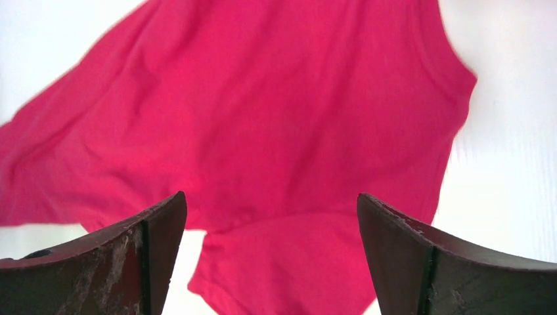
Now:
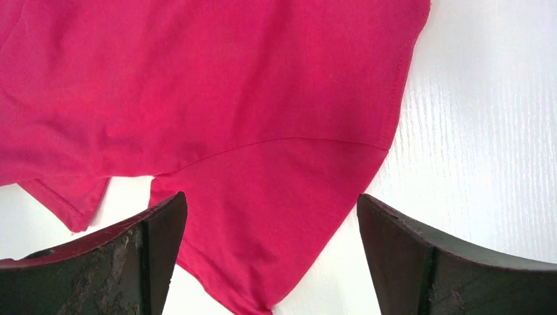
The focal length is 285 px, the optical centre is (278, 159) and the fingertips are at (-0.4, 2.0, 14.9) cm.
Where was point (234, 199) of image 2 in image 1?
[280, 260]
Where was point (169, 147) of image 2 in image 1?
[224, 208]
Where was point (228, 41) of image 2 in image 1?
[285, 121]
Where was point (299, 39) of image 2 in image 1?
[349, 125]
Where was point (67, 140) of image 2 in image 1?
[133, 191]
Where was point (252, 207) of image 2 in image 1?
[296, 269]
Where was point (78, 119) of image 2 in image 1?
[145, 174]
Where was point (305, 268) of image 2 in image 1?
out of view
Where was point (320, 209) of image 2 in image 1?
[361, 278]
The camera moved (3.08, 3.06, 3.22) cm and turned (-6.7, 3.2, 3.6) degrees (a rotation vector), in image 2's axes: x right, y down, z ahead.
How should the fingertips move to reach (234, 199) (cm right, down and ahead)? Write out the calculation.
Match in image 1: (280, 260)
Lens distortion: small
Corrected for the turn = (280, 260) rotated by (6.7, -3.2, -3.6) degrees = (269, 224)
Parallax in x = 269 - 234 = 35 px
Pixels from centre = 269 - 278 = -9 px
Depth = (focal length * move right - pixels from centre * move ahead) / parallax = (285 * 3.08 - (-9) * 3.22) / 35 = (877.8 - (-28.98)) / 35 = 906.78 / 35 = 25.9 cm
Right of the camera = (x - centre x) * depth / focal length = (234 - 278) * 25.9 / 285 = -4.0 cm
Down from the camera = (y - centre y) * depth / focal length = (199 - 159) * 25.9 / 285 = 3.6 cm
From the fingertips = (right, down, depth) - fingertips = (-4.0, 3.6, 25.9) - (-0.4, 2.0, 14.9) = (-3.6, 1.6, 11.0) cm
Between the fingers? no
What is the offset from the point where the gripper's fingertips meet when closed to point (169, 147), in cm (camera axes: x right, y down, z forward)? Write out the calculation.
Match in image 1: (224, 208)
Lens distortion: small
Corrected for the turn = (224, 208) rotated by (6.7, -3.2, -3.6) degrees = (210, 178)
Parallax in x = 210 - 169 = 41 px
Pixels from centre = 210 - 278 = -68 px
Depth = (focal length * move right - pixels from centre * move ahead) / parallax = (285 * 3.08 - (-68) * 3.22) / 41 = (877.8 - (-218.96)) / 41 = 1096.76 / 41 = 26.8 cm
Right of the camera = (x - centre x) * depth / focal length = (169 - 278) * 26.8 / 285 = -10.2 cm
Down from the camera = (y - centre y) * depth / focal length = (147 - 159) * 26.8 / 285 = -1.1 cm
From the fingertips = (right, down, depth) - fingertips = (-10.2, -1.1, 26.8) - (-0.4, 2.0, 14.9) = (-9.8, -3.1, 11.9) cm
Between the fingers? no
